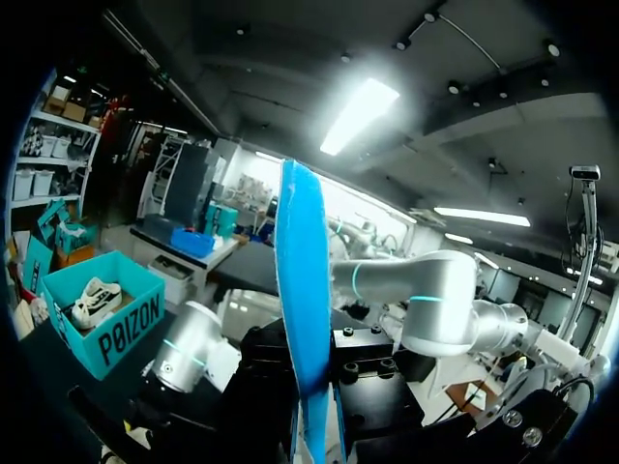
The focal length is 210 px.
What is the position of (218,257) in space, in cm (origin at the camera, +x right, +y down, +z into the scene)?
(-75.1, 15.8, 146.0)

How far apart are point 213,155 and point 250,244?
1.137 metres

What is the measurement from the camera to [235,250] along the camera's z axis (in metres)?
1.839

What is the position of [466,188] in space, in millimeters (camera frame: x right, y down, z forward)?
(2858, -910, 2996)

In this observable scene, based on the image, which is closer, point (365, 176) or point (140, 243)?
point (140, 243)

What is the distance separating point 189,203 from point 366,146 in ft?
10.228

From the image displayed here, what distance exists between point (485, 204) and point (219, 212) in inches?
178.10

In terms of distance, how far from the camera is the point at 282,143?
174.98 inches

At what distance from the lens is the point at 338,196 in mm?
4695

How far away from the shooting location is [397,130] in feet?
8.433

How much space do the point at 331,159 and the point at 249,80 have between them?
2587mm

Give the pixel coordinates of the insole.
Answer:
(302,318)

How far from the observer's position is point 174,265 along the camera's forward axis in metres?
1.504

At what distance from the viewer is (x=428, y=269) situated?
30.0 centimetres

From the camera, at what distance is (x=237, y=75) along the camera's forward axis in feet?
8.121

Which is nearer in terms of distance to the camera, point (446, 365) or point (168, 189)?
point (168, 189)

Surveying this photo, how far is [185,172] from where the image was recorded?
59.63 inches

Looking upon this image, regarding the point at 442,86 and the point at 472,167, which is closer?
the point at 442,86
